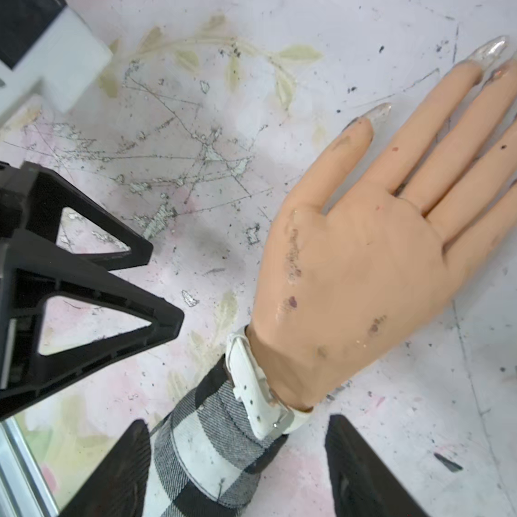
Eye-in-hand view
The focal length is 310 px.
1. Could you work out how far sideways the hand needs to shift to line up with the watch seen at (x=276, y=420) in inches?
0.7in right.
2. After a 3in push forward along its pointing axis, is the end effector still shy of the watch? Reply YES or NO.
NO
